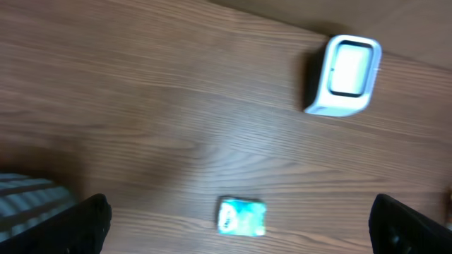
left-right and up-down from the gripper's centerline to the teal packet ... Right by 2.3 cm; down by 21.0 cm.
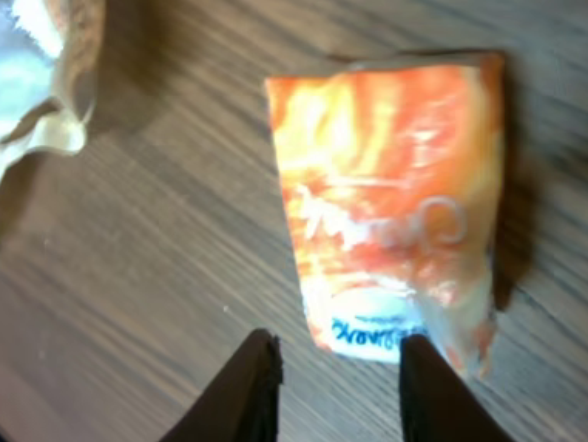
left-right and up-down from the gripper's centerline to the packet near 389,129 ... Right by 0.8 cm; up by 3.5 cm.
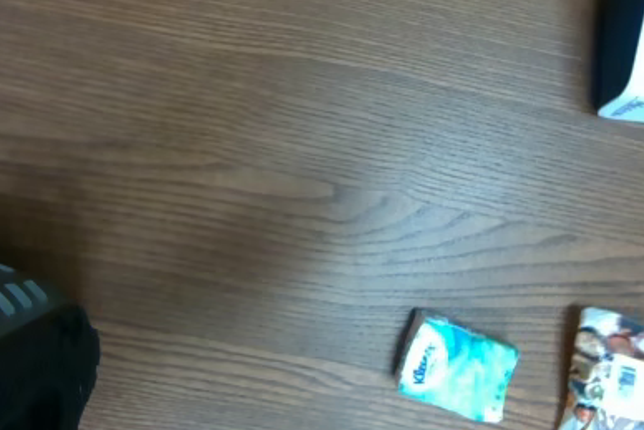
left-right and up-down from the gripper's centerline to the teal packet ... Right by 6.0 cm; down by 22.1 cm.
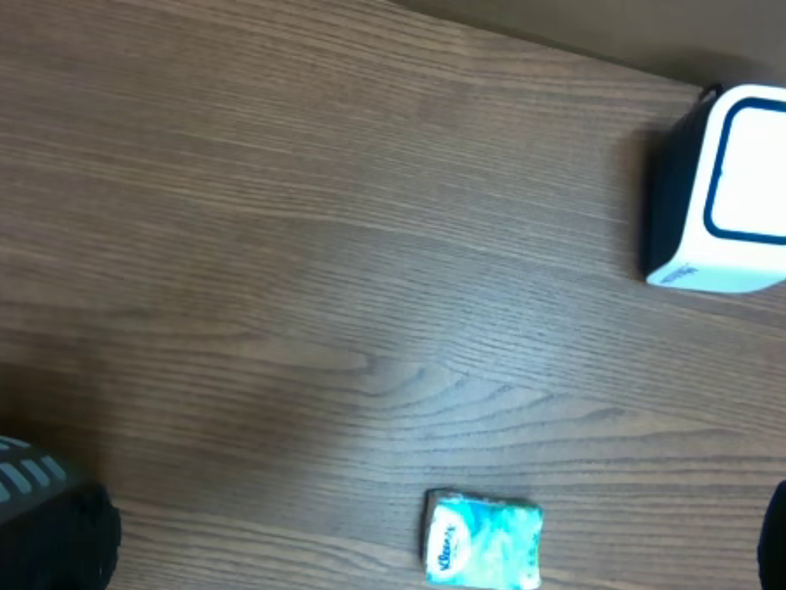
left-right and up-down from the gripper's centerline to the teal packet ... Right by 4.9 cm; down by 21.1 cm.
